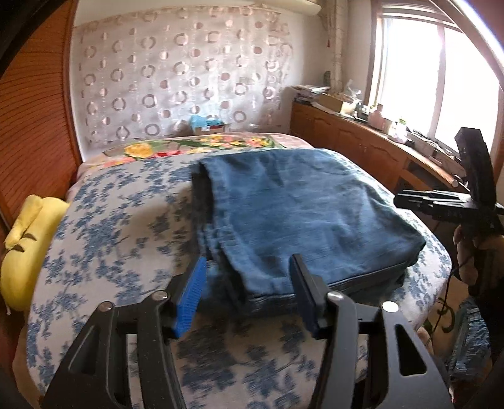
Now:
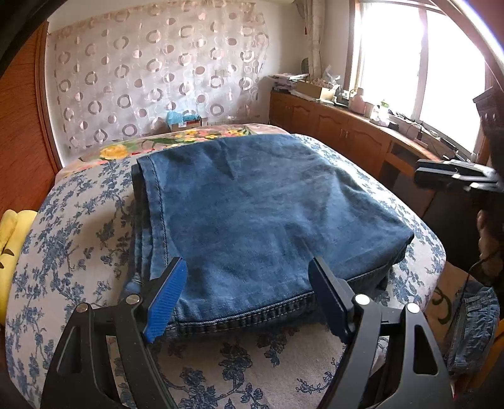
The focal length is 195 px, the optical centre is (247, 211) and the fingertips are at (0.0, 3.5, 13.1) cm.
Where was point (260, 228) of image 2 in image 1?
[313, 228]
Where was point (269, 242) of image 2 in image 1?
[322, 239]
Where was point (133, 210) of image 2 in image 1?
[191, 206]
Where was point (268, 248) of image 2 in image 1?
[321, 244]
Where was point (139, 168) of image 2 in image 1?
[201, 169]
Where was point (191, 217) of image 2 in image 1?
[251, 216]
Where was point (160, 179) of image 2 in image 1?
[225, 181]
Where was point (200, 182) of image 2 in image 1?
[257, 186]
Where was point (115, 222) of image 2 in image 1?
[168, 216]
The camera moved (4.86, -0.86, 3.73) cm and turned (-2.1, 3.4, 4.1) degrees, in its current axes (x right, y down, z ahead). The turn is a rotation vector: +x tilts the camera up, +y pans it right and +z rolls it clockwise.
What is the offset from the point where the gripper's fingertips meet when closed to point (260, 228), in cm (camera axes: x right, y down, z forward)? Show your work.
Match in image 1: (313, 228)
Lens distortion: too large to triangulate
Depth ≈ 17.2 cm
Right of the camera = (x - centre x) · depth / focal length = (260 - 247) · 17.2 / 195 = 1.1 cm
Down from the camera = (y - centre y) · depth / focal length = (228 - 211) · 17.2 / 195 = 1.5 cm
Offset = (right, down, depth) - fingertips = (1.1, 1.5, 17.2) - (0.0, 3.5, 13.1) = (1.1, -2.0, 4.1) cm
If I closed now, would that point be between the fingertips? no
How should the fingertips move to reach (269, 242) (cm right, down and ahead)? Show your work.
Match in image 1: (322, 239)
Lens distortion: too large to triangulate
Depth ≈ 16.0 cm
Right of the camera = (x - centre x) · depth / focal length = (269 - 247) · 16.0 / 195 = 1.8 cm
Down from the camera = (y - centre y) · depth / focal length = (242 - 211) · 16.0 / 195 = 2.5 cm
Offset = (right, down, depth) - fingertips = (1.8, 2.5, 16.0) - (0.0, 3.5, 13.1) = (1.8, -1.0, 2.9) cm
If I closed now, would that point be between the fingertips? no
